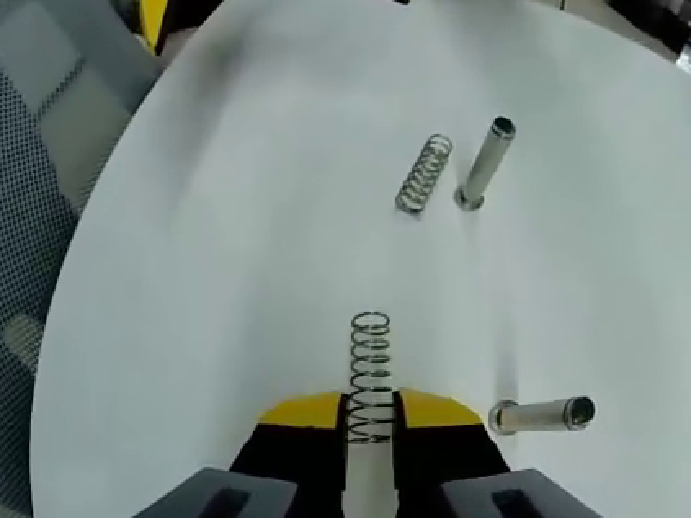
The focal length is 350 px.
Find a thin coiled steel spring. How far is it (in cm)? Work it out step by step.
Pixel: (370, 348)
Edge pixels: (348, 378), (391, 378)
Span in pixels = 391 - 348 = 43 px
Actual span ≈ 1.8 cm
Distance from the camera = focal length × actual span / span in pixels = 350 × 1.8 / 43 = 14.7 cm
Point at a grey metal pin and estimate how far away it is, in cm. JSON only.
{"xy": [541, 417], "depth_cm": 9.9}
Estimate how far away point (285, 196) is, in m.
0.182
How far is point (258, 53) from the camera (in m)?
0.252
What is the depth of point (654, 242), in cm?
18.4
